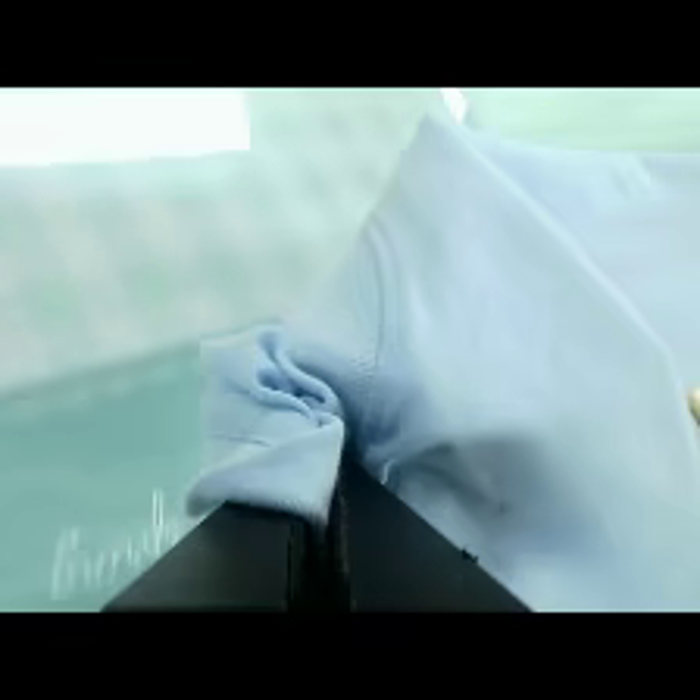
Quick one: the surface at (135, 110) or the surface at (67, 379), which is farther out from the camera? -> The surface at (135, 110).
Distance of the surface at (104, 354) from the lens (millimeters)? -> 535 millimetres.
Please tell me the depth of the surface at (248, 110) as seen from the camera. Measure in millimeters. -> 712 millimetres.
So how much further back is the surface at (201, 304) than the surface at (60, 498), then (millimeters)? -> 123 millimetres.
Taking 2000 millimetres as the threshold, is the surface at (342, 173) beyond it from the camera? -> Nope.
